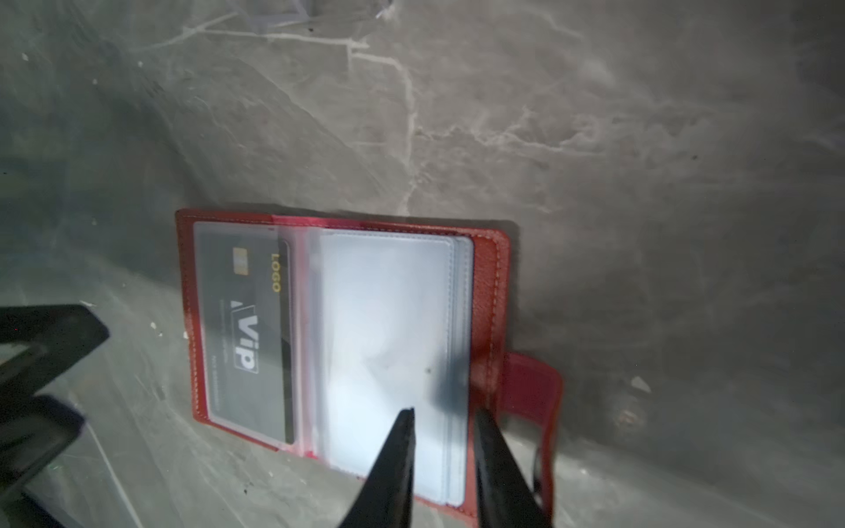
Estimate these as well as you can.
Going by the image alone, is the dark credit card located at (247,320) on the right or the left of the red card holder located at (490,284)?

Left

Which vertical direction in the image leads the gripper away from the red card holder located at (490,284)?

Down

